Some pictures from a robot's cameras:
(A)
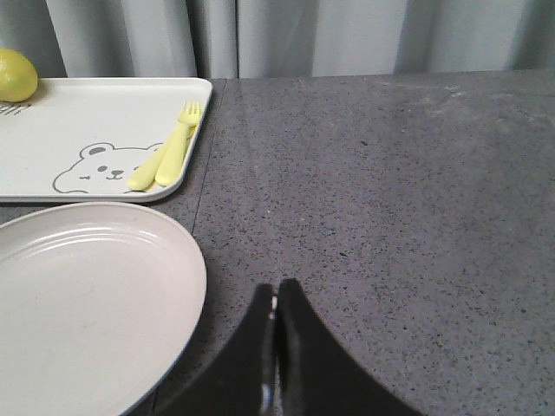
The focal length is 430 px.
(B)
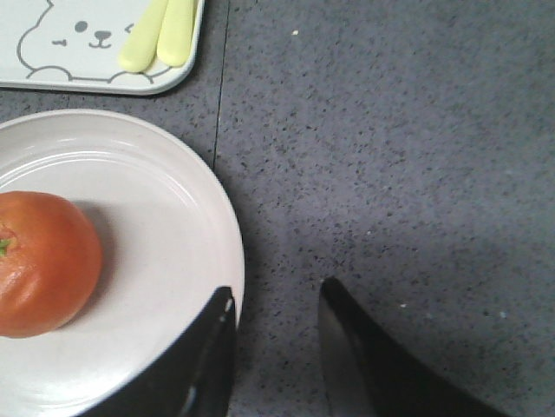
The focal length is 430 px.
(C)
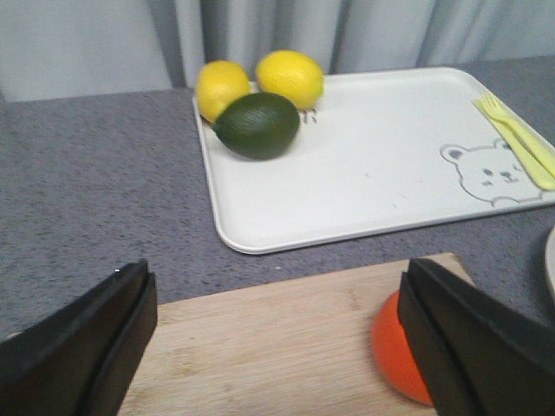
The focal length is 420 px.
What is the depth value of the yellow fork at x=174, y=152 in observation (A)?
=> 17.4 inches
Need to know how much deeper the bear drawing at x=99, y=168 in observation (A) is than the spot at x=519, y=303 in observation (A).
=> 5.7 inches
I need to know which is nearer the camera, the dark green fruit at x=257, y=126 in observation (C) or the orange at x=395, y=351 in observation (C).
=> the orange
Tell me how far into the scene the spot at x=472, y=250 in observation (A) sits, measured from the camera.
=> 13.3 inches
